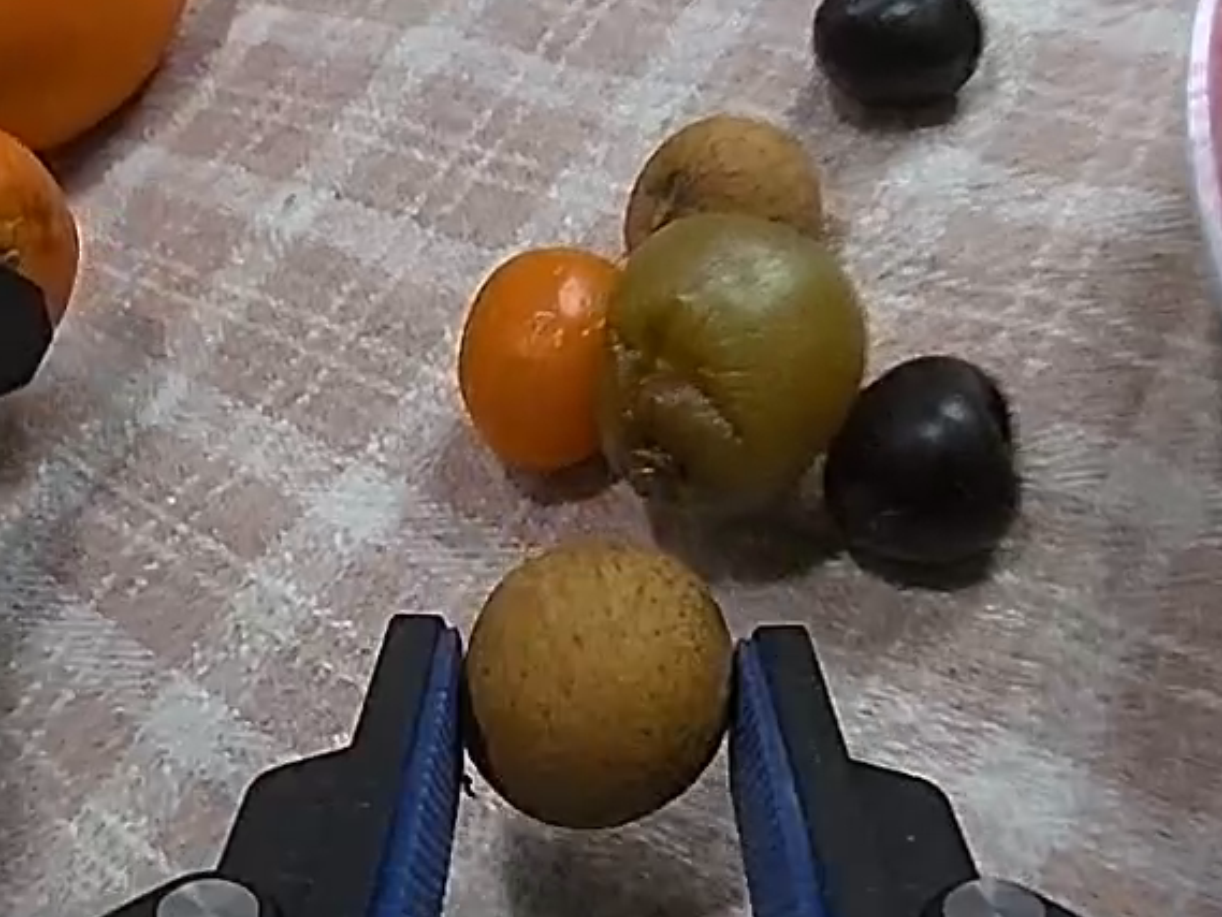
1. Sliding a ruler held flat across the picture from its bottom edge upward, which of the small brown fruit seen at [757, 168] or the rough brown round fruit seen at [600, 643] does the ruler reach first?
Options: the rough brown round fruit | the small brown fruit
the rough brown round fruit
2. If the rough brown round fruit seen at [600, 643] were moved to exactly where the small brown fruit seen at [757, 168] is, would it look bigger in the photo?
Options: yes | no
no
